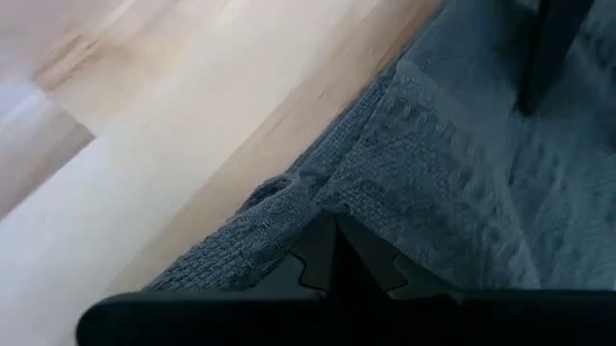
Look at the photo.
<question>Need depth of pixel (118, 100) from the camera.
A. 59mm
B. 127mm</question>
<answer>B</answer>
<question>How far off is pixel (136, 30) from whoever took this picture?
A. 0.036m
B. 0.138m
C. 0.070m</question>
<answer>B</answer>
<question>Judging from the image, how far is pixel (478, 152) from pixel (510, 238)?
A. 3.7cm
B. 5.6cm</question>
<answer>A</answer>
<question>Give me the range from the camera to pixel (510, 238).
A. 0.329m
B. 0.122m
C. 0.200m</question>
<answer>B</answer>
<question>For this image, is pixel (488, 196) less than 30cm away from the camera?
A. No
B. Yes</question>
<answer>B</answer>
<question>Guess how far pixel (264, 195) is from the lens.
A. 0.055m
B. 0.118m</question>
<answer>B</answer>
